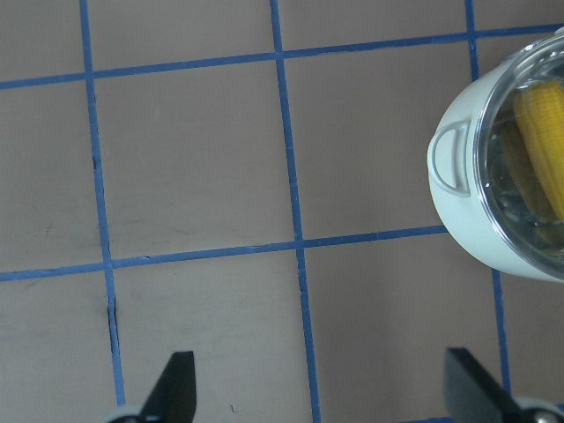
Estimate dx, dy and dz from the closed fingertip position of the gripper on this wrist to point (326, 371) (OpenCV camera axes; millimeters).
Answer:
(38, 140, 344)

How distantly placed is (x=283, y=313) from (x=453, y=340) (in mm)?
213

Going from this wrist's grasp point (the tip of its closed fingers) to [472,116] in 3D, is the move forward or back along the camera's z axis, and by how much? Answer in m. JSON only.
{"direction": "forward", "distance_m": 0.228}

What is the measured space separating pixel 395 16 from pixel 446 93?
11.6cm

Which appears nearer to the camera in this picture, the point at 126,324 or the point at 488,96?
the point at 488,96

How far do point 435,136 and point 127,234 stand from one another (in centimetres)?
37.4

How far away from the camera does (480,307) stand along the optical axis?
504 mm

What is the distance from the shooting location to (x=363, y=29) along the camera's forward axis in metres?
0.51

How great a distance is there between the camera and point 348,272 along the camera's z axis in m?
0.51

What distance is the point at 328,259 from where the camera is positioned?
50.5 centimetres

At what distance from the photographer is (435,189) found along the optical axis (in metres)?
0.44

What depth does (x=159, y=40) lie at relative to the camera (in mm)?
509

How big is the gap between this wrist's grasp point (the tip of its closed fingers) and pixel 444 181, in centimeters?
30.8

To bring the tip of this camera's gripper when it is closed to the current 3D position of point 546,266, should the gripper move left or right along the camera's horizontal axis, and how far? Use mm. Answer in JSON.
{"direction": "right", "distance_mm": 225}

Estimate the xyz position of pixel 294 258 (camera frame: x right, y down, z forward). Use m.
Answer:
(0.011, 0.059, 0.506)

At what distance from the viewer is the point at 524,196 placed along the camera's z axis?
45.2 cm

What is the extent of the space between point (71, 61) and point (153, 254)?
26.3 cm

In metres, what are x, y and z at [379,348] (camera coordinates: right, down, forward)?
(0.116, 0.170, 0.504)

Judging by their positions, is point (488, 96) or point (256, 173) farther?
point (256, 173)

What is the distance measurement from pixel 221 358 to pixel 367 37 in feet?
1.44

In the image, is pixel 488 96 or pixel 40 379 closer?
pixel 488 96

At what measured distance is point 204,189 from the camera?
507mm

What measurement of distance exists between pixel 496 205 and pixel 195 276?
34.4 centimetres

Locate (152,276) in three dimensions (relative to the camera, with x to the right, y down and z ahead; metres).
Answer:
(-0.165, 0.081, 0.506)

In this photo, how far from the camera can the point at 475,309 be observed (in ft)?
1.65
